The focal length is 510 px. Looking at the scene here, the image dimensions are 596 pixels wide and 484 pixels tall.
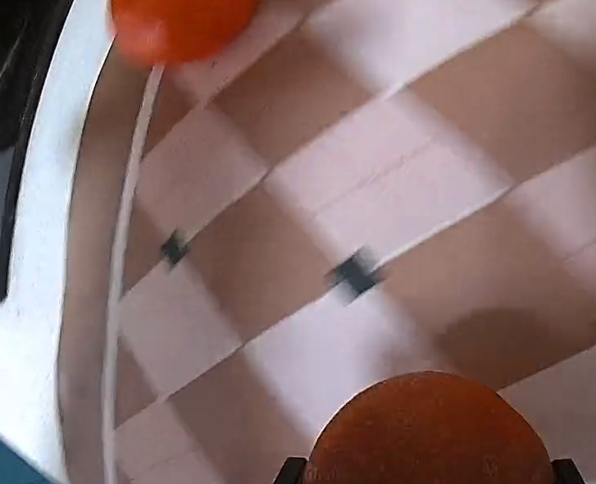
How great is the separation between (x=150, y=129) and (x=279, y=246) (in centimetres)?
9.8

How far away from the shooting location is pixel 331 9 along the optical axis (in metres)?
0.181

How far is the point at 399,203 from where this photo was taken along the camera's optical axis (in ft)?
0.512

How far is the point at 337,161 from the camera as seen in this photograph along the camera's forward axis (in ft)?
0.559

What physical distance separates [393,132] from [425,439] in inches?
4.04

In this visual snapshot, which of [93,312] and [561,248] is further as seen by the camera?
[93,312]

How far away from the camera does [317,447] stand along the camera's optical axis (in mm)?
102

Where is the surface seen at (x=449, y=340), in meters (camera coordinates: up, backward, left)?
(-0.029, -0.142, -0.044)

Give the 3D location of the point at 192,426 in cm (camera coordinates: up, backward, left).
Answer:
(-7.3, -19.6, 4.6)

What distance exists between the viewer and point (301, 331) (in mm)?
171

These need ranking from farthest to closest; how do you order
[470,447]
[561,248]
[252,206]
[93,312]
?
[93,312] > [252,206] > [561,248] > [470,447]

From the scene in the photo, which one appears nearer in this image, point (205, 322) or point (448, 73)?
point (448, 73)

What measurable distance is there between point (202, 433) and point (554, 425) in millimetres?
135

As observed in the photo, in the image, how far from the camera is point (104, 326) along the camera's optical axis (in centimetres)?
23.4

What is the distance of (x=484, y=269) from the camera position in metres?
0.139

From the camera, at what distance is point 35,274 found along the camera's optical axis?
0.281 m

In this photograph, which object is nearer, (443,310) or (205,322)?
(443,310)

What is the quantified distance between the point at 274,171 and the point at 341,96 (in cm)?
3.6

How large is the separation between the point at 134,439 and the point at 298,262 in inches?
4.79

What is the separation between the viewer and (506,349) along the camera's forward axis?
132 mm

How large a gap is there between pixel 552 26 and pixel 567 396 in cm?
11.4

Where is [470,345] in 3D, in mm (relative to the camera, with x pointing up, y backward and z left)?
(-30, -138, -50)

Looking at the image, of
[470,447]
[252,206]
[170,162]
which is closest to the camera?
[470,447]
